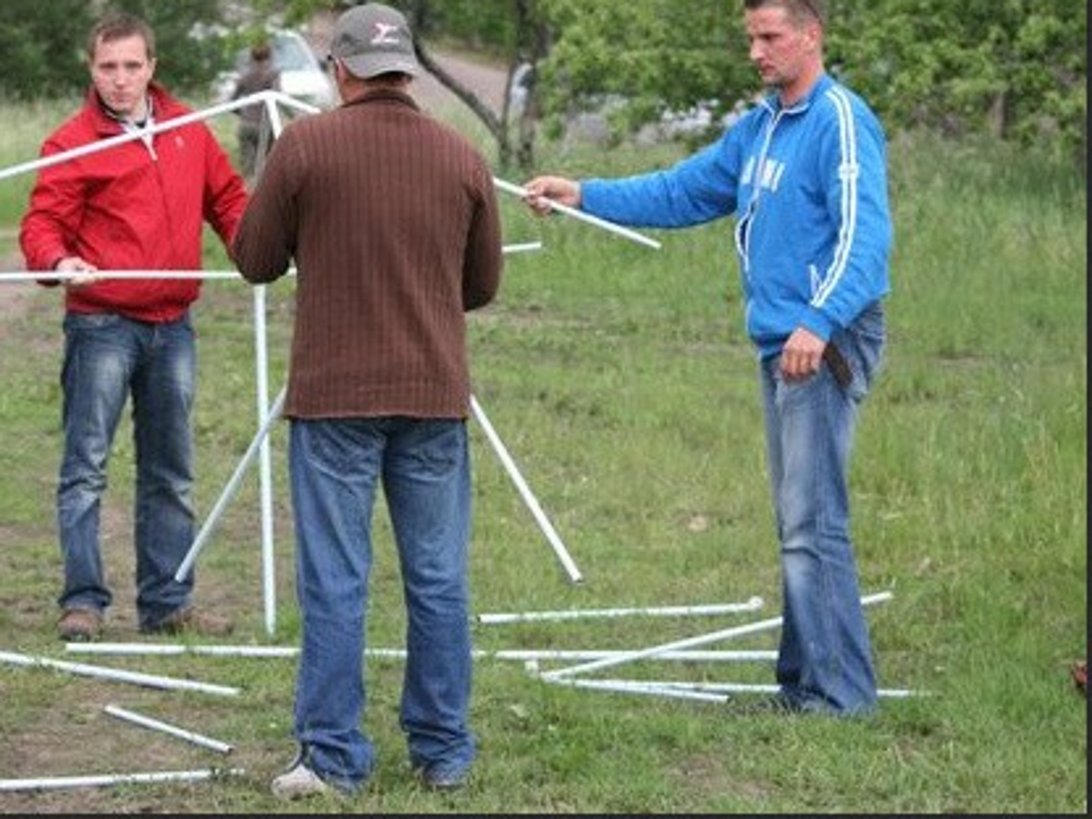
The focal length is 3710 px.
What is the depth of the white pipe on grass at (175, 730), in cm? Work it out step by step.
Opposite edges: (103, 707), (232, 751)
Physical span ≈ 35.3 cm
Span in pixels = √((232 − 103)² + (751 − 707)²) = 136 px
Depth = focal length × physical span ÷ span in pixels = 3710 × 35.3 ÷ 136 = 963.0 cm
